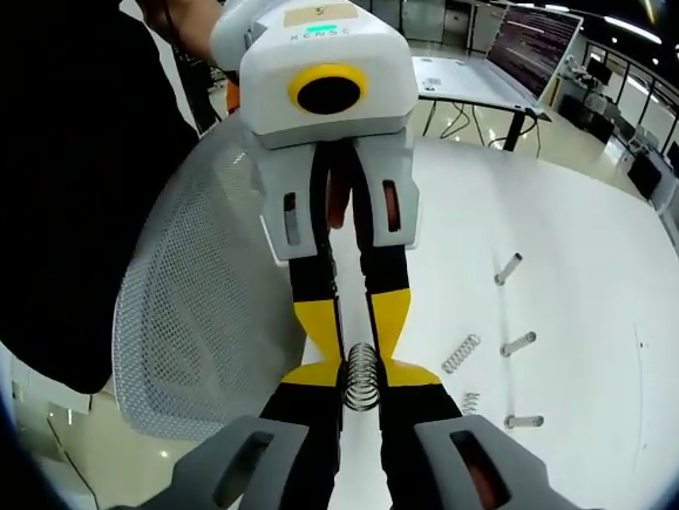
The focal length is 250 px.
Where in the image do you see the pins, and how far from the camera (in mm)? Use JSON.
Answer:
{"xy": [517, 342], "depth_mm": 199}

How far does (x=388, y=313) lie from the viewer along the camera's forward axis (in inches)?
4.79

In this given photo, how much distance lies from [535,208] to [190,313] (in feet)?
1.801

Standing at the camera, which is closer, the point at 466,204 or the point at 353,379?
the point at 353,379

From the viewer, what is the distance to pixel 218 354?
0.239m

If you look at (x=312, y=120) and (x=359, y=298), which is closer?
(x=312, y=120)

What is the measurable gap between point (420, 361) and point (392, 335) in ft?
0.481

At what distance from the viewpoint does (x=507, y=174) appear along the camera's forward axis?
1.331ft

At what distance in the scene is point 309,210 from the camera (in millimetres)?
122

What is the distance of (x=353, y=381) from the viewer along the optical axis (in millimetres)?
108

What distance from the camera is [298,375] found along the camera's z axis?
3.57 inches

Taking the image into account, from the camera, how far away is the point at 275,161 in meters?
0.120

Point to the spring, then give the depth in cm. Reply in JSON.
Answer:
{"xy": [361, 378], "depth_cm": 11.0}

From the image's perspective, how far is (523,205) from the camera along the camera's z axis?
352 millimetres

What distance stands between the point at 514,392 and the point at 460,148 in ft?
1.560

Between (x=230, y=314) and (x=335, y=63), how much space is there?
28.1 centimetres

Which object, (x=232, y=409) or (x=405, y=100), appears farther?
(x=232, y=409)

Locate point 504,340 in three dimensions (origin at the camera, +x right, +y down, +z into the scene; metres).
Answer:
(0.194, 0.103, 0.234)

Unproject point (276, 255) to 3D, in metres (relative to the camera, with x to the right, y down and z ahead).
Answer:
(-0.032, 0.000, 0.124)
